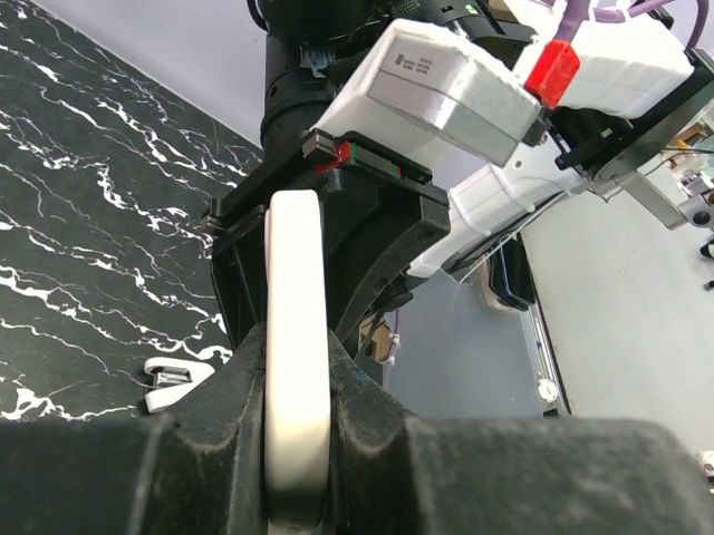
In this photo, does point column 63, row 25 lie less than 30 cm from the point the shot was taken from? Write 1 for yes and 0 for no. 0
